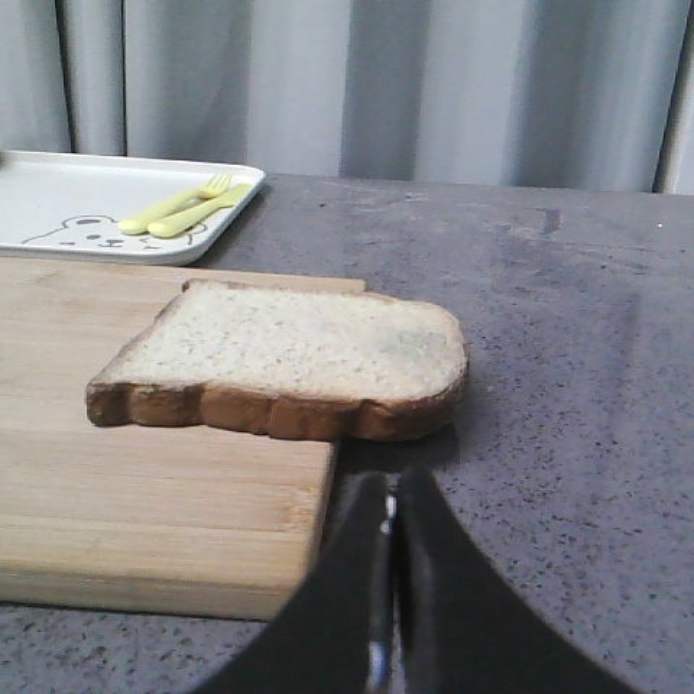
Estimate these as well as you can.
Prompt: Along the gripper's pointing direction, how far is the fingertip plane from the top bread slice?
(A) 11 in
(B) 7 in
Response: B

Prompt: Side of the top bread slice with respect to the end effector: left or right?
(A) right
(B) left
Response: B

